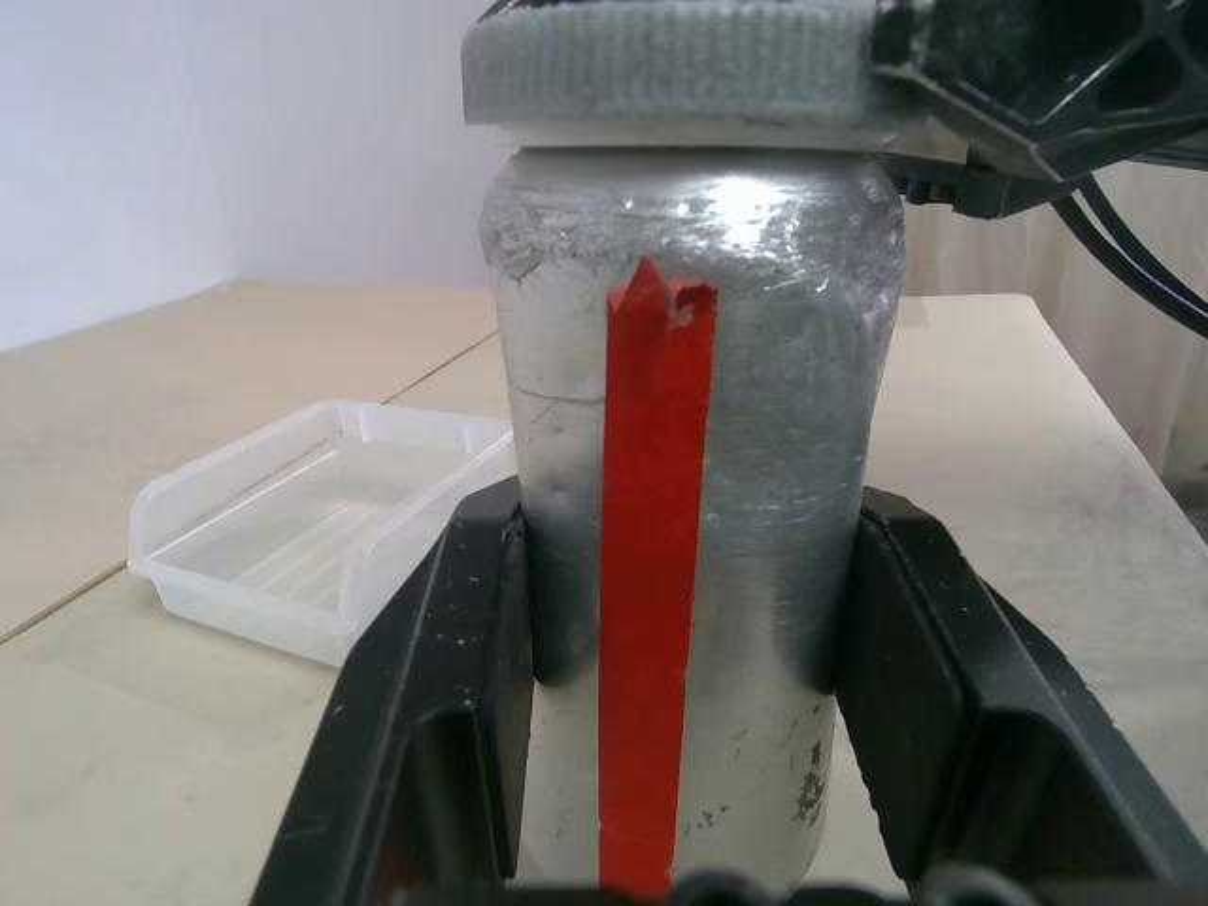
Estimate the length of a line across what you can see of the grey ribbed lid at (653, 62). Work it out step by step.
Actual span ≈ 3.5 cm
Edges: (463, 60), (867, 65)
Apparent span = √((867 - 463)² + (65 - 60)²) = 404 px
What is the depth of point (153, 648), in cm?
23.9
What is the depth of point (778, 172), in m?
0.063
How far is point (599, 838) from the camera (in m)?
0.087
